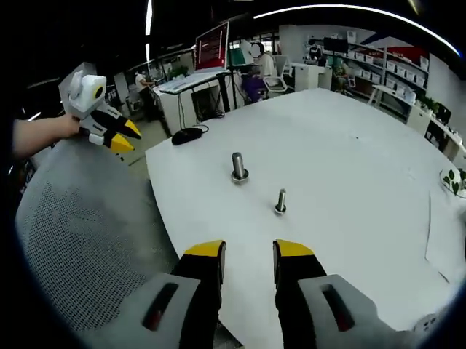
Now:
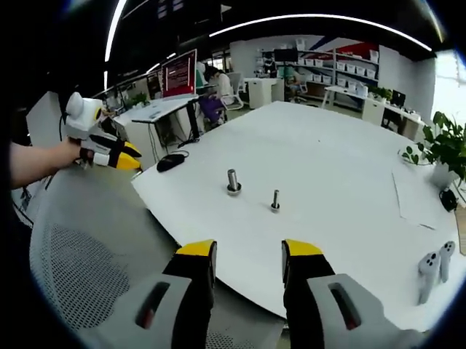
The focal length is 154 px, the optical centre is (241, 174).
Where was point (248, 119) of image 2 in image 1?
[280, 101]
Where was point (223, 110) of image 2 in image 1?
[265, 91]
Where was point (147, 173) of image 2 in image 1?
[162, 144]
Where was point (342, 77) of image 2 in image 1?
[391, 78]
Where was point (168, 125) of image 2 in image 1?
[208, 99]
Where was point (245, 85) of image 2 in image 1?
[291, 69]
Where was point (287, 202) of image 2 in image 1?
[294, 204]
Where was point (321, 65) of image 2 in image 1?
[371, 61]
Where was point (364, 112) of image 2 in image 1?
[409, 120]
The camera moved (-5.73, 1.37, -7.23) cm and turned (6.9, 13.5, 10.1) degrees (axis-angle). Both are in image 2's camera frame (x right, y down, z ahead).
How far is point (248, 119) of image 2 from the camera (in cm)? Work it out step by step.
Same point in image 1: (280, 101)
Lens distortion: too large to triangulate
Depth ≈ 82.3 cm
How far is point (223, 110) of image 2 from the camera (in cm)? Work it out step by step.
Same point in image 1: (265, 91)
Lens distortion: too large to triangulate
Depth ≈ 241.6 cm
